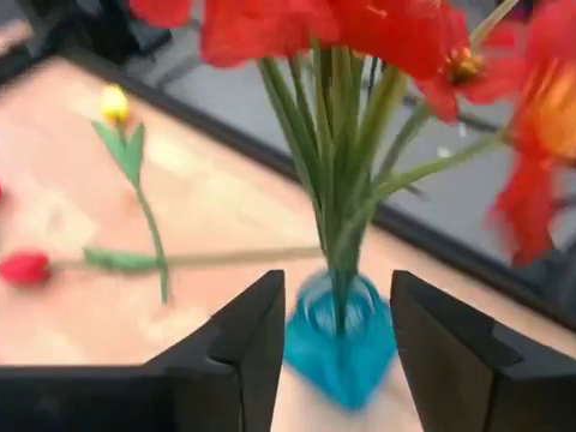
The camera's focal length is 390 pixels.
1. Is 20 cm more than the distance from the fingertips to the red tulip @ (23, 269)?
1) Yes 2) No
2
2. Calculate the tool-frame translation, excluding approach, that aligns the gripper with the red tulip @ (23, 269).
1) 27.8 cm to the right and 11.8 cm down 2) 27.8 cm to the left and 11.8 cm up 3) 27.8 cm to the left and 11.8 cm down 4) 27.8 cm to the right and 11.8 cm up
3
